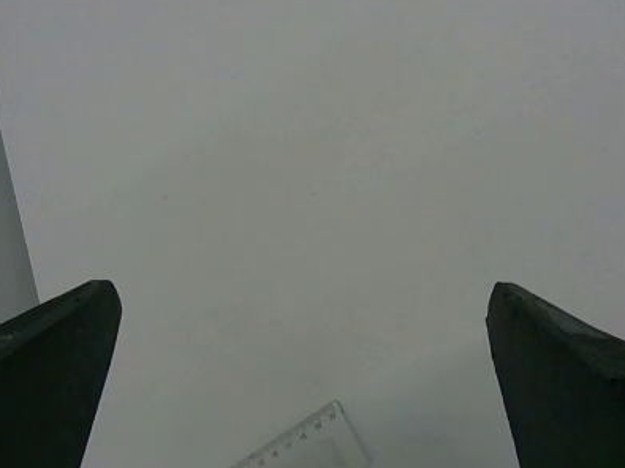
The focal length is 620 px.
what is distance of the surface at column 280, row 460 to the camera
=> 0.31m from the camera.
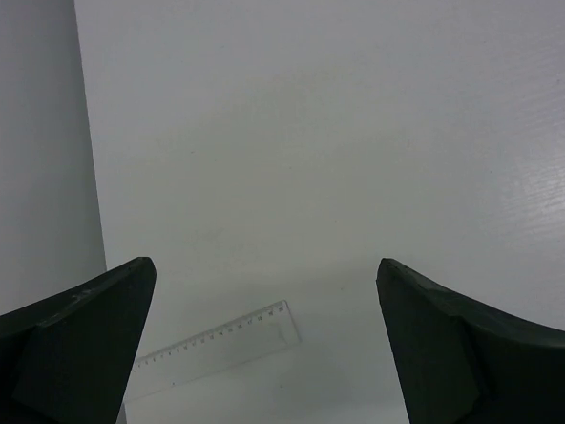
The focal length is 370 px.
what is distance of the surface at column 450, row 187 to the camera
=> 0.23m from the camera.
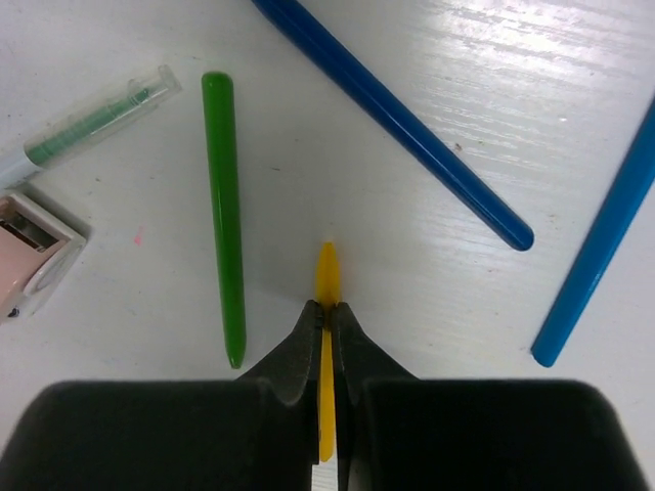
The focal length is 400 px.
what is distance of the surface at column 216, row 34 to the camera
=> 0.11m from the camera.
